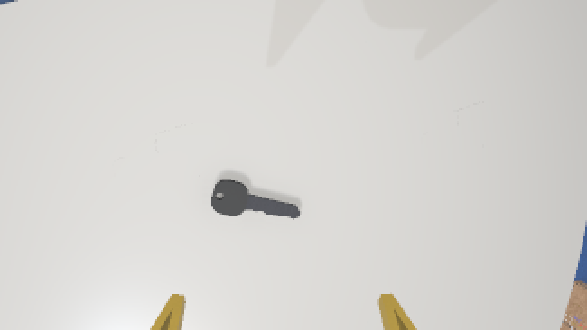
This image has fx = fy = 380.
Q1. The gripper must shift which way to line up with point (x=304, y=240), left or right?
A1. right

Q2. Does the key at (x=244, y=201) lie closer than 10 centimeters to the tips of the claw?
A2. yes

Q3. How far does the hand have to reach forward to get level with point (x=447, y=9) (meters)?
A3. 0.134 meters

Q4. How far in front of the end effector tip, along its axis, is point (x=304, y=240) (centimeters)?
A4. 7.3 centimeters

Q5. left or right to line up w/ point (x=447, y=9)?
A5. right

